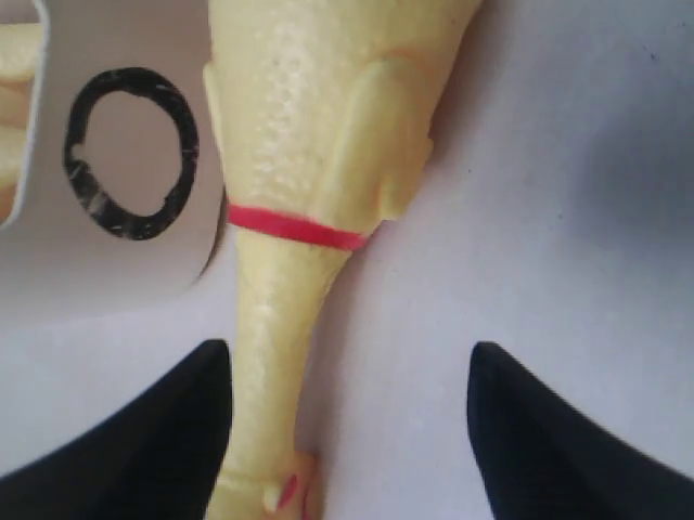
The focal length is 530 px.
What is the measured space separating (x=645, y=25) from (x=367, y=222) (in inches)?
3.82

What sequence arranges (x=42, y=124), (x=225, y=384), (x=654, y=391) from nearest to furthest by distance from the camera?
1. (x=225, y=384)
2. (x=654, y=391)
3. (x=42, y=124)

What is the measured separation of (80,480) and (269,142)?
0.357 ft

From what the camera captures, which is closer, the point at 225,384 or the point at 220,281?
the point at 225,384

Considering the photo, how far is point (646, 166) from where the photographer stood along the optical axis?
0.152 meters

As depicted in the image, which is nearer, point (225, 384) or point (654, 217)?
point (225, 384)

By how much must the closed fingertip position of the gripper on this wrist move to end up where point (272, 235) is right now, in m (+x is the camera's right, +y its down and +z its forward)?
(-0.024, -0.032, 0.043)

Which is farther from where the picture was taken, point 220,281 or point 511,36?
point 220,281

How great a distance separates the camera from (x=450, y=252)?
0.185 meters

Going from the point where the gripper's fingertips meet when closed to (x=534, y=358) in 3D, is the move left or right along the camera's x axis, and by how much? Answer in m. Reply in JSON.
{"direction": "right", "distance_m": 0.057}

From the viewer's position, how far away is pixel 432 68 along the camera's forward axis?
0.158 meters

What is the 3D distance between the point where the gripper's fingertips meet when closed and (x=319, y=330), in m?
0.097

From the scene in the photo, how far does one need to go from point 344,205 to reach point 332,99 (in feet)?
0.101

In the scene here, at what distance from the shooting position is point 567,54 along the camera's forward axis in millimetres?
165

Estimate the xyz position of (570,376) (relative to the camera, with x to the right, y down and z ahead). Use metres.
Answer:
(0.067, 0.042, 0.160)

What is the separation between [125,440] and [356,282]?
0.135m

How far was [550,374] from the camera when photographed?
0.538 ft

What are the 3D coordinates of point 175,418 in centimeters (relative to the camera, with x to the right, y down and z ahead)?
(-2.7, 2.9, 8.5)

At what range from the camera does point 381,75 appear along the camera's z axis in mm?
148

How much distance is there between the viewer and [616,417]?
0.501 feet

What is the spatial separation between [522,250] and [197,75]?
148 millimetres

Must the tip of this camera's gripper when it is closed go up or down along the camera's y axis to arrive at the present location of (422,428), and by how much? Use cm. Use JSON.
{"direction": "down", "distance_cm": 3.6}

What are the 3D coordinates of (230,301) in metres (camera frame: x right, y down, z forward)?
(-0.053, 0.031, 0.247)

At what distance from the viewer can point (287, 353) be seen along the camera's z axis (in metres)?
0.178

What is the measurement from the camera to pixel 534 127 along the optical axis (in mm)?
170

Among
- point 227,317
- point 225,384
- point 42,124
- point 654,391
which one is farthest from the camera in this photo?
point 227,317

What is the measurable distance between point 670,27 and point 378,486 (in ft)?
0.574
